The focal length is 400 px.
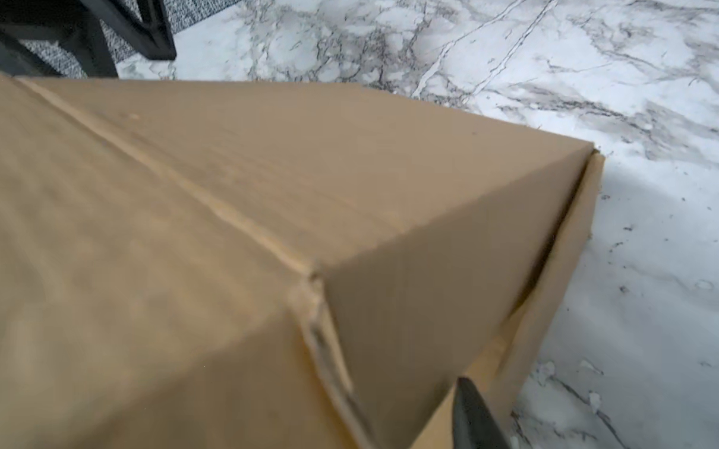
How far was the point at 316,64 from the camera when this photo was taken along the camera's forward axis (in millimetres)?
384

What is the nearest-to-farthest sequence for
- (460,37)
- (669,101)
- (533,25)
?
(669,101)
(533,25)
(460,37)

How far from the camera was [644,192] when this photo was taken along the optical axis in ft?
0.624

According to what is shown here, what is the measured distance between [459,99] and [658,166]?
13.5cm

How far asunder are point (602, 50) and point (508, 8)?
107 mm

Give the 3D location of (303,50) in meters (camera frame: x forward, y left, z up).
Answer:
(0.413, 0.058, 0.173)

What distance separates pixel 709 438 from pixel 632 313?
4.5 centimetres

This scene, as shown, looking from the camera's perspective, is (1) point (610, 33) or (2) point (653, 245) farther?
(1) point (610, 33)

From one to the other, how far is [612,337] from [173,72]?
50.4cm

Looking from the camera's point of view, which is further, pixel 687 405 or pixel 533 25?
pixel 533 25

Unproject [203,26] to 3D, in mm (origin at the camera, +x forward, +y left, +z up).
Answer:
(550, 212, 257)

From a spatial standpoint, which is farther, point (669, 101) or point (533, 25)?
point (533, 25)

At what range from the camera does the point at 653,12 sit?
10.57 inches

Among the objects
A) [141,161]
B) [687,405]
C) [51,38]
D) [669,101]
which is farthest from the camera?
[669,101]

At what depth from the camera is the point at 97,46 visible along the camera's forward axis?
0.199 meters

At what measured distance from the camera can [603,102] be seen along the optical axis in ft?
0.769

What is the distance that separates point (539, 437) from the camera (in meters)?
0.151

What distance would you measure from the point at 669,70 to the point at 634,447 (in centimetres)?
21.6

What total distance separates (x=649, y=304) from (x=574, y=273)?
0.101 feet

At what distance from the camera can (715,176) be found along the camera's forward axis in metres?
0.182

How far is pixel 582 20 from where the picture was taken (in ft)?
0.951

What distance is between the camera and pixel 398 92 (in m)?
0.312

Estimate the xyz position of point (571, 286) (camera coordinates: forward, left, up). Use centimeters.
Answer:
(17.7, -9.8, -2.6)
